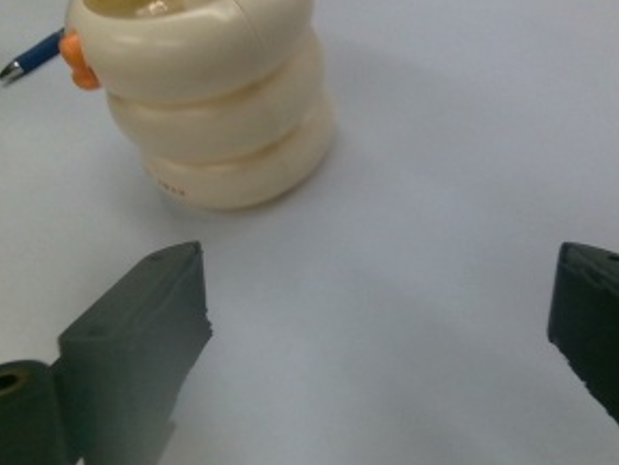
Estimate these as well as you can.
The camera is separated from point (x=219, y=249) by 22 cm.
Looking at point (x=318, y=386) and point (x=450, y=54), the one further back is point (x=450, y=54).
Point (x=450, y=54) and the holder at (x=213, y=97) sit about 17 cm from each other.
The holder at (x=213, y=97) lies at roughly 18 cm from the camera.
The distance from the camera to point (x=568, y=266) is 9 cm.
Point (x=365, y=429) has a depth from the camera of 16 cm.
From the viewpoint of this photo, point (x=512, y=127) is 24 cm away.
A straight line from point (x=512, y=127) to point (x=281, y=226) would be 13 cm long.
